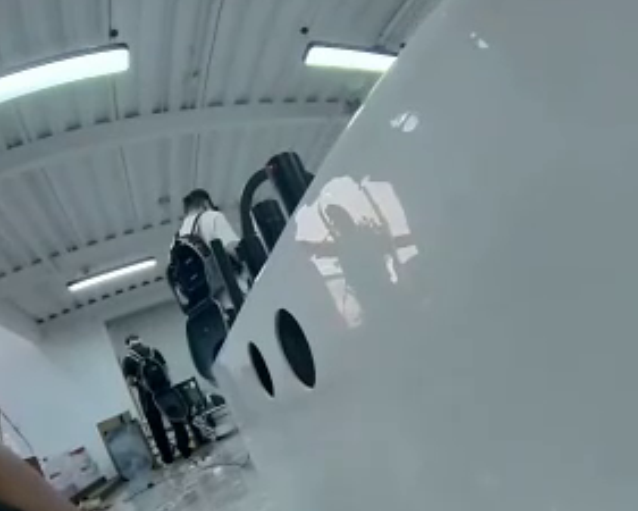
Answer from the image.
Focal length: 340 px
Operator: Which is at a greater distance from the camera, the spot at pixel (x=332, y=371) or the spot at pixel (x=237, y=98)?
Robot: spot at pixel (x=237, y=98)
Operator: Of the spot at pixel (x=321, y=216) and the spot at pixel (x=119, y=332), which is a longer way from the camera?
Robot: spot at pixel (x=119, y=332)
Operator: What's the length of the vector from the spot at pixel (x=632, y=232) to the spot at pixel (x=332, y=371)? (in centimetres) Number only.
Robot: 30.2
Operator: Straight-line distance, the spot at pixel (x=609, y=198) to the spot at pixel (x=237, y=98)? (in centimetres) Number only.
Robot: 363.8
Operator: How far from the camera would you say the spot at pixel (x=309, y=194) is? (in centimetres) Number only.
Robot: 31.4
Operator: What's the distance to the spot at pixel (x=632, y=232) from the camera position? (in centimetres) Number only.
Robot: 10.0
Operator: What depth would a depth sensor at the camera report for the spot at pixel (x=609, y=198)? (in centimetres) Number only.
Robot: 10.7
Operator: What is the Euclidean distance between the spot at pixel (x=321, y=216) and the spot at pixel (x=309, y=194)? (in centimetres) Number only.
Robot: 2.5
